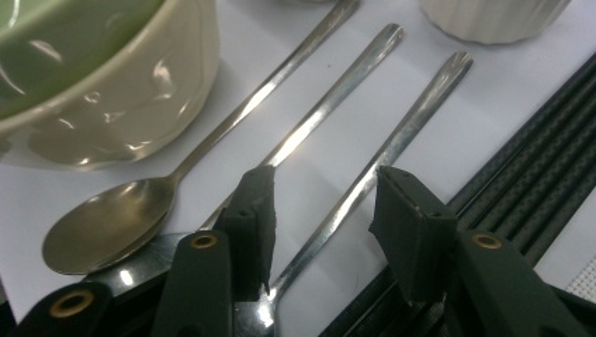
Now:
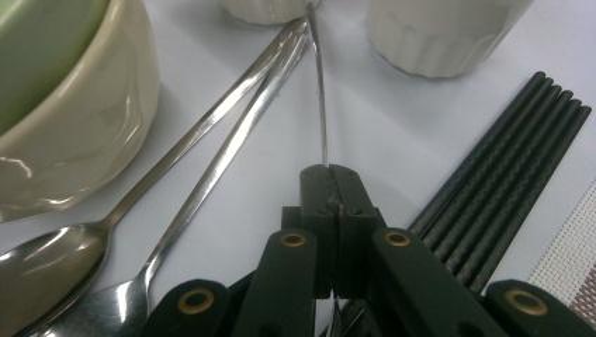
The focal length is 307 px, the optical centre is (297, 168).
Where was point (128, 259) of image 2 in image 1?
[189, 211]
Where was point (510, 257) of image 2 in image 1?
[577, 226]
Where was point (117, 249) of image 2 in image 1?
[180, 202]
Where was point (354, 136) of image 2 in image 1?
[405, 104]
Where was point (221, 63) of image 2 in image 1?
[275, 39]
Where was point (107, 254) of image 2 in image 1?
[173, 205]
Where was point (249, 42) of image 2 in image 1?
[302, 19]
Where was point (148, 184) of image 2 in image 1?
[207, 146]
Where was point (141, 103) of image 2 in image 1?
[206, 65]
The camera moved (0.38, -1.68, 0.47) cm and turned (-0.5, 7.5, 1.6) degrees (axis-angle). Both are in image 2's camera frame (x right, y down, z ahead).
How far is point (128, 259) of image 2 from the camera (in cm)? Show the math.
Match in image 1: (189, 211)
Lens distortion: small
Corrected for the turn = (189, 211) rotated by (0.5, -7.5, -1.6) degrees = (143, 214)
Shift in y = 214 - 259 = -45 px
Pixels from centre = 214 - 168 = 46 px
Depth = (focal length * move down - pixels from centre * move ahead) / shift = (307 * (-1.68) - 46 * 0.47) / (-45) = (-515.76 - 21.62) / (-45) = -537.38 / (-45) = 11.9 cm
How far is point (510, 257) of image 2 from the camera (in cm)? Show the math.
Match in image 1: (577, 226)
Lens distortion: small
Corrected for the turn = (577, 226) rotated by (0.5, -7.5, -1.6) degrees = (512, 211)
Shift in y = 211 - 257 = -46 px
Pixels from centre = 211 - 168 = 43 px
Depth = (focal length * move down - pixels from centre * move ahead) / shift = (307 * (-1.68) - 43 * 0.47) / (-46) = (-515.76 - 20.21) / (-46) = -535.97 / (-46) = 11.7 cm
